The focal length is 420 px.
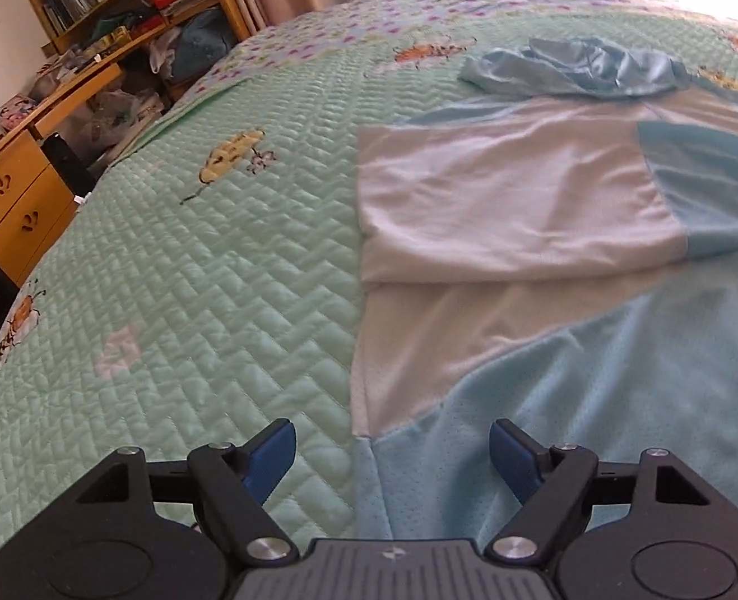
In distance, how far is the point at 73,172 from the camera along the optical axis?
1146mm

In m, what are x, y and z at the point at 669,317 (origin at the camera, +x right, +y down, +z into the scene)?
(0.137, 0.006, 0.156)

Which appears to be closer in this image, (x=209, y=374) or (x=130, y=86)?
(x=209, y=374)

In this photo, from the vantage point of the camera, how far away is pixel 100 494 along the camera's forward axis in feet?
0.230

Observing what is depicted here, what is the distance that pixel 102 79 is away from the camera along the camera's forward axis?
48.06 inches

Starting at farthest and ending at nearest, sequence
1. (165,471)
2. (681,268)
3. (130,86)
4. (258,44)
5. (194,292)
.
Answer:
(130,86)
(258,44)
(194,292)
(681,268)
(165,471)

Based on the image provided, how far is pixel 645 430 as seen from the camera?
0.131 m

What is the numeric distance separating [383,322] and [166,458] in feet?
0.455

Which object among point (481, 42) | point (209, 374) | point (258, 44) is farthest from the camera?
point (258, 44)

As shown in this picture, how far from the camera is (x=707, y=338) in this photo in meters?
0.142

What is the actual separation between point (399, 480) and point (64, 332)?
350mm

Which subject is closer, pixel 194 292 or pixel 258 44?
pixel 194 292

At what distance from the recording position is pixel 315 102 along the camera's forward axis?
47.3 cm

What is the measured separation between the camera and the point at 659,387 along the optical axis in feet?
0.458

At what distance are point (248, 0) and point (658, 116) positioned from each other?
2.045 m

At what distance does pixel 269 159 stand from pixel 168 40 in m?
1.855

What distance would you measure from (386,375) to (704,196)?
0.225m

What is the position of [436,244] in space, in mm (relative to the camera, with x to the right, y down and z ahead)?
(36, -30, 224)

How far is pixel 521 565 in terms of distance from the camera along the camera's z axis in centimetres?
5.3

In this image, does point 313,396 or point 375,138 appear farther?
point 375,138

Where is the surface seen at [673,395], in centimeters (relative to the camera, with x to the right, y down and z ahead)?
(12.4, 3.7, 13.5)

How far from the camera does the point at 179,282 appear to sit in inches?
11.80

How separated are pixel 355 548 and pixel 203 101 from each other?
2.594 ft
